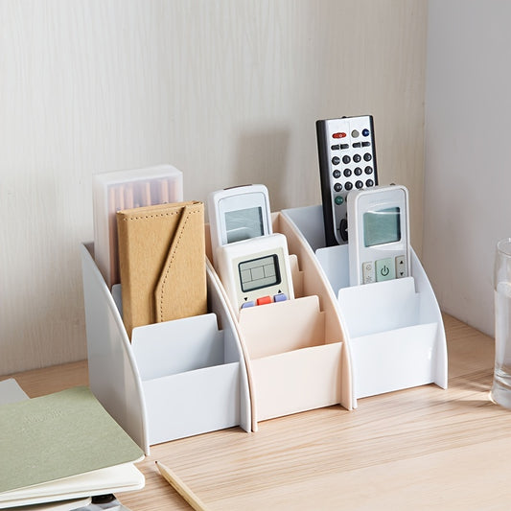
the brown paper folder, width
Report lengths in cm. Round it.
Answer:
about 7 centimeters
